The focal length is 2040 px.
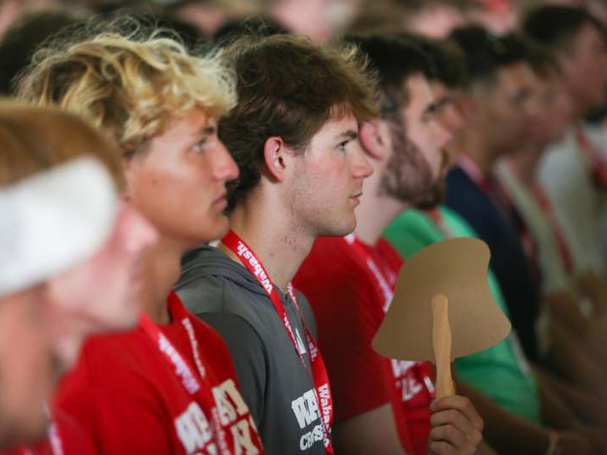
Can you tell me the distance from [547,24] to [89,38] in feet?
25.9

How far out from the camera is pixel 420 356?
409 cm

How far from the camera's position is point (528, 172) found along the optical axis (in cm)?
977

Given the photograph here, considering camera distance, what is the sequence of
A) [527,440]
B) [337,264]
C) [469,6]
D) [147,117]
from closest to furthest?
[147,117], [337,264], [527,440], [469,6]

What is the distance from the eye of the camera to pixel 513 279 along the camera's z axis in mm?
8122

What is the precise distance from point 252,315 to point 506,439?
7.66 ft

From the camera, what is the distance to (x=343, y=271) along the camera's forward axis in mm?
4968

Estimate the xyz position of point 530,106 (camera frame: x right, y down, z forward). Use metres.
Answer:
(1.00, -0.53, 8.93)

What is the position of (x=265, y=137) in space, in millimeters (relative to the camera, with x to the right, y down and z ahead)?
(-80, -192, 4352)

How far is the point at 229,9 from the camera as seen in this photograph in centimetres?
1138

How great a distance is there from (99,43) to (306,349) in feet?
3.21

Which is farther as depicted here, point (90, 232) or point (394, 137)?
point (394, 137)

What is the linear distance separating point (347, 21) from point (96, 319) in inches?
399

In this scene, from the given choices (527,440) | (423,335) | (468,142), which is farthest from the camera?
(468,142)

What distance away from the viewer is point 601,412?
2.20m

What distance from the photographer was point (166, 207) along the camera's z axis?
3.50 metres

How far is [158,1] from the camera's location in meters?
11.4

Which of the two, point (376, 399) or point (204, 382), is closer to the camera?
point (204, 382)

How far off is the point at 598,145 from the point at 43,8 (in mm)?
6252

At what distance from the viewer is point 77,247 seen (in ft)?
7.80

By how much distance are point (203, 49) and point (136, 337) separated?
7.01 ft

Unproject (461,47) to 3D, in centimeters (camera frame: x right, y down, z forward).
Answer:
(68, -77, 871)

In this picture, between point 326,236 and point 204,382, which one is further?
point 326,236
